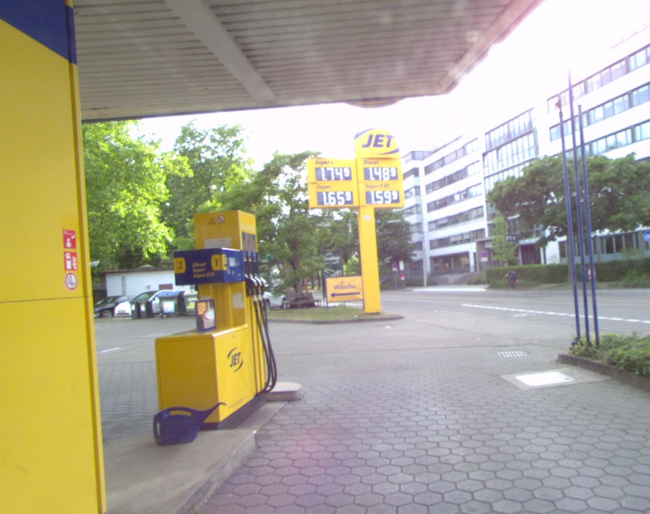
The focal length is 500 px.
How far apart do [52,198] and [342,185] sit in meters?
18.2

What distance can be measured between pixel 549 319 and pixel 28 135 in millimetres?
16663

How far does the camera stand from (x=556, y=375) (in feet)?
24.1

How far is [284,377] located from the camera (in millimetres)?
9330

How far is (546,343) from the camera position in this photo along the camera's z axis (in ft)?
36.0

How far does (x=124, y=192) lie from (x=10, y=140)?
124 ft

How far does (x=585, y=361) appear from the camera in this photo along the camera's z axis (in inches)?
289

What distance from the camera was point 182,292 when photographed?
535 cm

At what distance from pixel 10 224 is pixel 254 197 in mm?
24001

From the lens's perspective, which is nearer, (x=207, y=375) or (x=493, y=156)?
(x=207, y=375)

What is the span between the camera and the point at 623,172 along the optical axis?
1080 inches

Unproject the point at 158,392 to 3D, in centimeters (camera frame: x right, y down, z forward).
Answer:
(-147, 126, 490)

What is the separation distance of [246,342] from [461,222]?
68.5 metres

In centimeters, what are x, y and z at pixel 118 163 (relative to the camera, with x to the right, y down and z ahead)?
(-1407, -660, 3861)

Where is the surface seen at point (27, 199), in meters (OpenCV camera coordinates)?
(-1.41, -0.28, 2.73)

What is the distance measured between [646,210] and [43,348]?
3074 centimetres

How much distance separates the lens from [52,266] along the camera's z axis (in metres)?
2.84

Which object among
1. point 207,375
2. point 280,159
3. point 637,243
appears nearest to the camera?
point 207,375

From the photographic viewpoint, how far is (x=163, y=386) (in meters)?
4.94

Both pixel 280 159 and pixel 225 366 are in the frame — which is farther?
pixel 280 159

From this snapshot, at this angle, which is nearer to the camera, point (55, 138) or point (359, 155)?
point (55, 138)

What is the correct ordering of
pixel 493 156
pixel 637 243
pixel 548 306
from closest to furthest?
pixel 548 306
pixel 637 243
pixel 493 156

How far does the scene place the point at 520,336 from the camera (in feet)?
41.6
